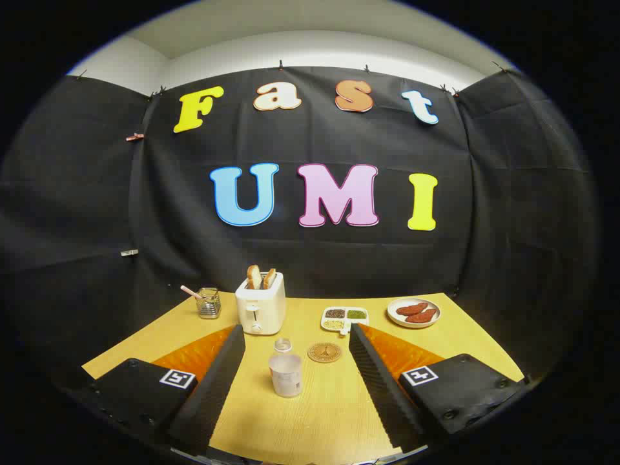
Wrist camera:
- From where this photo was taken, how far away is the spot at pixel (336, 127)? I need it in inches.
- around 33 inches
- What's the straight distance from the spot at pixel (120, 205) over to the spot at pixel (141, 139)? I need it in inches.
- around 18 inches
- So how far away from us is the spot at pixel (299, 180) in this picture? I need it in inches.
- around 34 inches
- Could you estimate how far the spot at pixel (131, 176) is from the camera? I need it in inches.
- around 31 inches
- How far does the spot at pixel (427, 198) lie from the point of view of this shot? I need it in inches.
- around 35 inches
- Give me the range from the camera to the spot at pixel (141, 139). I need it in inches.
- around 31 inches
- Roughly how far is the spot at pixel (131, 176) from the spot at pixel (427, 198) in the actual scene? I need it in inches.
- around 60 inches
